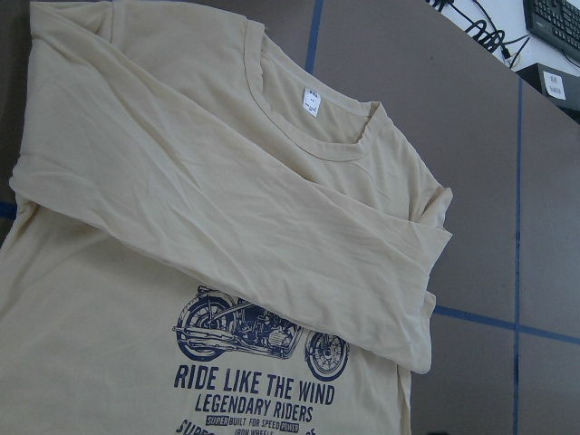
Operator: Let me check the distance from point <202, 94> to point <6, 22>.
A: 14 centimetres
B: 3 centimetres
C: 9 centimetres
D: 5 centimetres
Robot: A
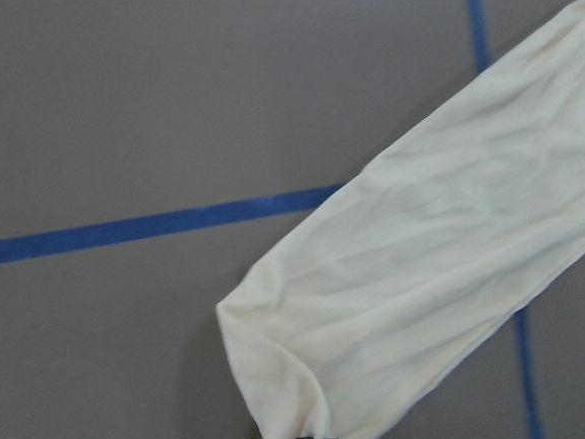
Operator: Let me check the distance from point <222, 270> to point <512, 116>.
A: 18 centimetres
B: 27 centimetres
C: 12 centimetres
D: 8 centimetres
Robot: A
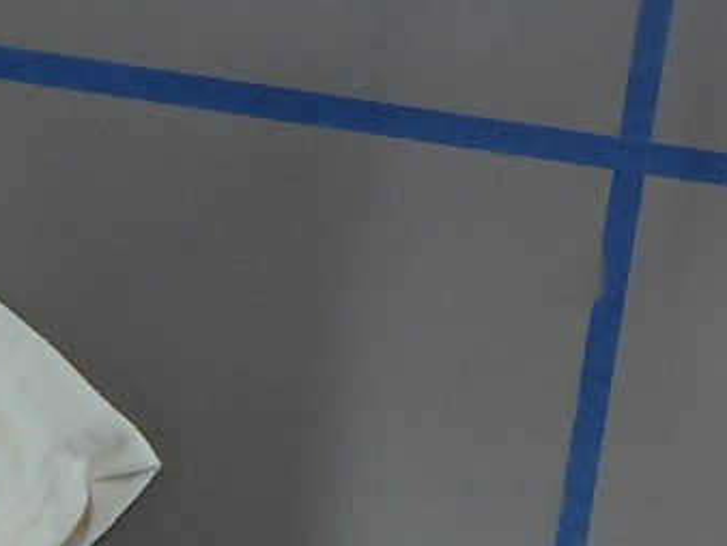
Operator: Let me check the distance from point <530, 334> to point <7, 424>.
A: 26 centimetres
B: 16 centimetres
Robot: B
